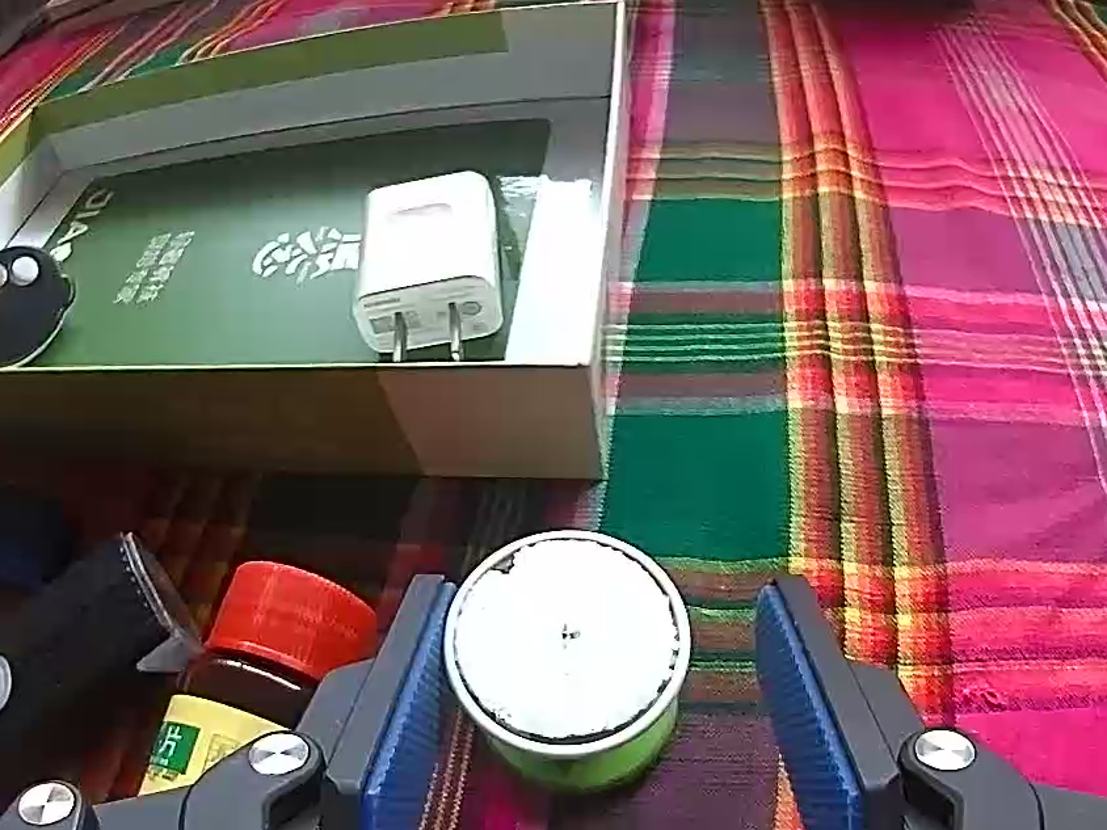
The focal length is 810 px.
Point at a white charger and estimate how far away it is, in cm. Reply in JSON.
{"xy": [433, 264], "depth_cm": 17.4}
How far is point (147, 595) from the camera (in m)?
0.13
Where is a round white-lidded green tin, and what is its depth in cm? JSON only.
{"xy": [568, 657], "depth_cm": 10.6}
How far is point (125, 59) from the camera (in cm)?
35.8
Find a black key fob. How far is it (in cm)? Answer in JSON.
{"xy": [7, 306], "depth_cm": 19.1}
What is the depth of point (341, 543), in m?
0.15
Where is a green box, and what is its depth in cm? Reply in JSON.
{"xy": [214, 421], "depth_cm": 15.3}
